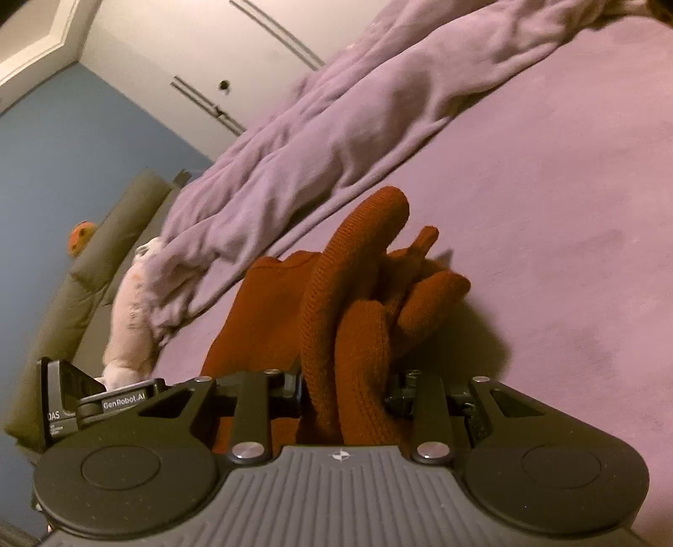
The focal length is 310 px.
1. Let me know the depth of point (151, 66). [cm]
161.7 cm
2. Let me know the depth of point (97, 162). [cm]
157.4 cm
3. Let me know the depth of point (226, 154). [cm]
89.5 cm
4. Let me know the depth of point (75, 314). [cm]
111.7 cm
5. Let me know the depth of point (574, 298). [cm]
14.4 cm
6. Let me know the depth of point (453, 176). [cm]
29.4 cm
